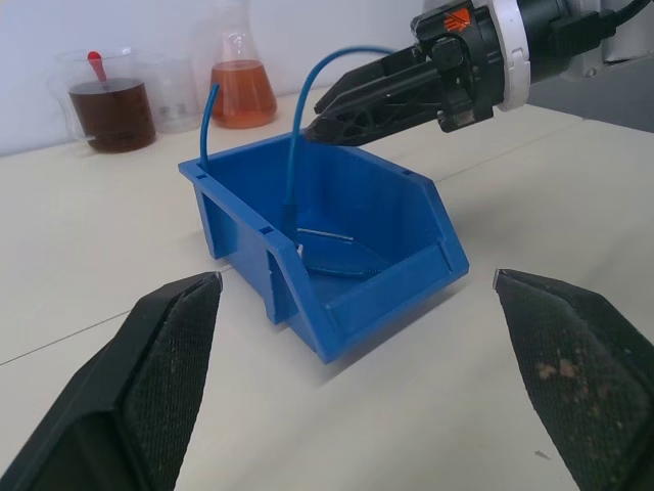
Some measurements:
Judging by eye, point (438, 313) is 10.9 in from the camera.
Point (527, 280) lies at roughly 3.5 in from the camera.
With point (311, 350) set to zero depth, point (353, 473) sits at -2.5 in.
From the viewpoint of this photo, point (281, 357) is 9.8 in away.
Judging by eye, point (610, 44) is 8.1 in from the camera.
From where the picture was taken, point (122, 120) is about 21.0 in away.
